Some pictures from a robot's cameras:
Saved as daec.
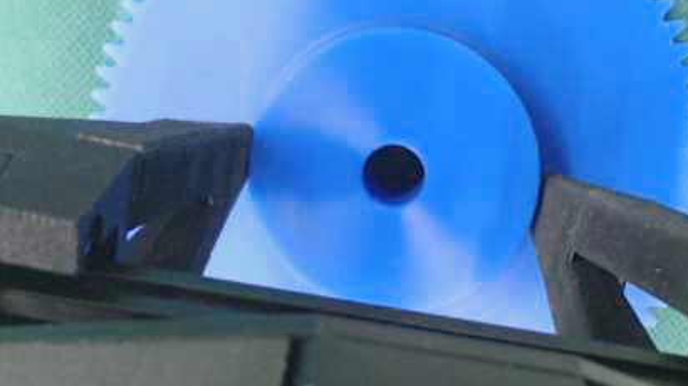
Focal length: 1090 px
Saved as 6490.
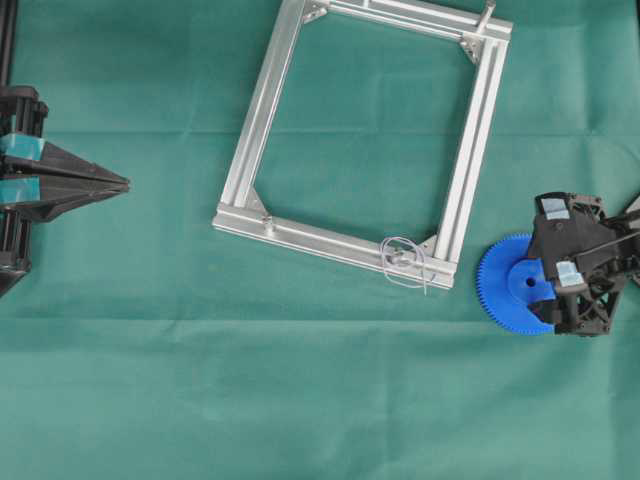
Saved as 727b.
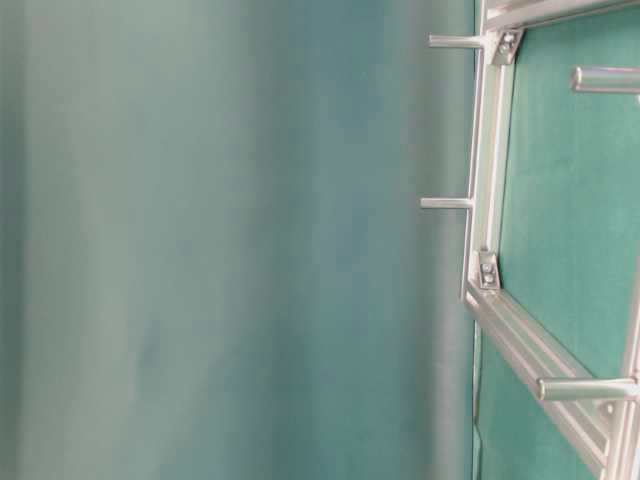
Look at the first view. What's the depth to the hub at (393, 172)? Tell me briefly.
Estimated at 19.1 cm.

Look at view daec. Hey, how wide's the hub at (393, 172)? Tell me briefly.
1.1 cm or so.

